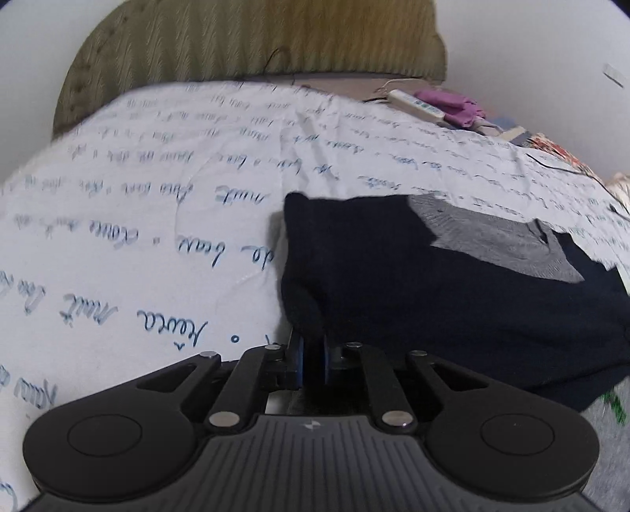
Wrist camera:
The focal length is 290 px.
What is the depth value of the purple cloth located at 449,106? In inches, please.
28.8in

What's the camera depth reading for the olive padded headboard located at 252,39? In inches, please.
25.3in

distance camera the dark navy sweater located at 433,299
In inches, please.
6.8in

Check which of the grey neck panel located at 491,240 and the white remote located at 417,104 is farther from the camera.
the white remote

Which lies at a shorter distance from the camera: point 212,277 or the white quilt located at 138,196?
point 212,277

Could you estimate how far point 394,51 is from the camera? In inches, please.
42.2in

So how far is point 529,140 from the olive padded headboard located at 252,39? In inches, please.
39.9in

